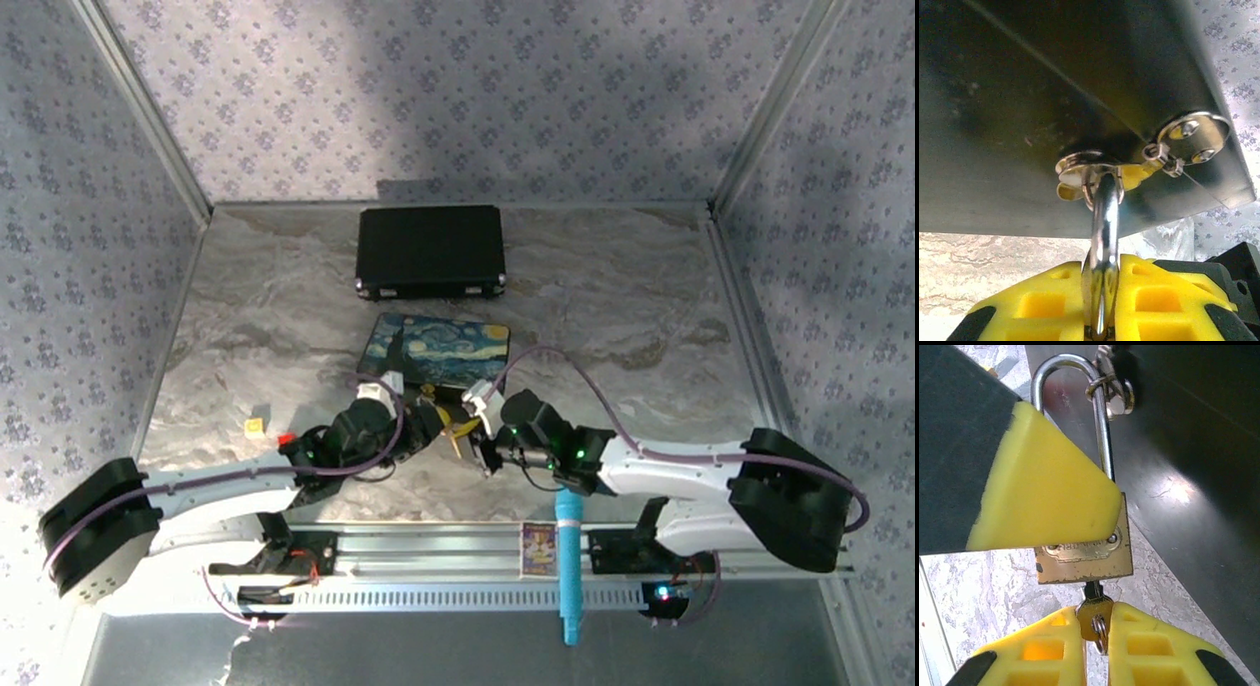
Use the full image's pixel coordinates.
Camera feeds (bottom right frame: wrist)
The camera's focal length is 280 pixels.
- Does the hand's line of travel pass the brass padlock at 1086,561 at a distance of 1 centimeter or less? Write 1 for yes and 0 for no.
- 0
